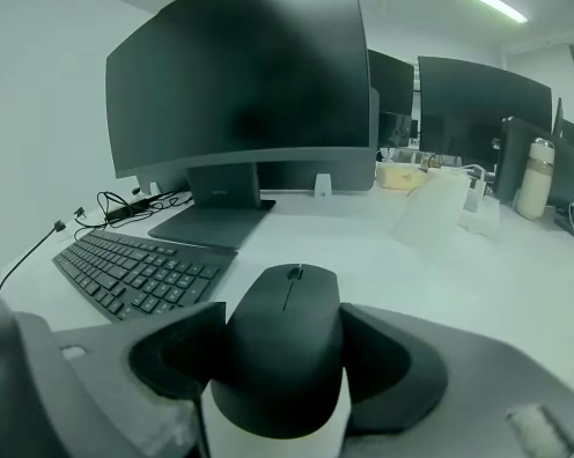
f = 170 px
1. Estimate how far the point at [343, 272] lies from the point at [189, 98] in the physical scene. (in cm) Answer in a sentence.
The straight-line distance between the point at [189, 98] and the point at [343, 272] is 32.5 centimetres.
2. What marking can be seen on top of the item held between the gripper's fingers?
It has a thin line running down from a small scroll wheel.
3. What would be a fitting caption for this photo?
Robot gripper at an office desk
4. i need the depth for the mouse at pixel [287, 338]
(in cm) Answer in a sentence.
Relative to the camera, the mouse at pixel [287, 338] sits at a depth of 8.4 centimetres.
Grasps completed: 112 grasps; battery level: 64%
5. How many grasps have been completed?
112 grasps
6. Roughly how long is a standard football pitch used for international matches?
It is roughly 100 to 110 metres long.
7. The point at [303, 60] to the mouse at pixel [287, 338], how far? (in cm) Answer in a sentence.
The actual distance between the point at [303, 60] and the mouse at pixel [287, 338] is close to 26.6 centimetres.
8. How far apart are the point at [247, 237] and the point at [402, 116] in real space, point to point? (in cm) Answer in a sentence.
The segment joining the point at [247, 237] and the point at [402, 116] has a length of 78.6 centimetres.
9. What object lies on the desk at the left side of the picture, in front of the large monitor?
A black keyboard
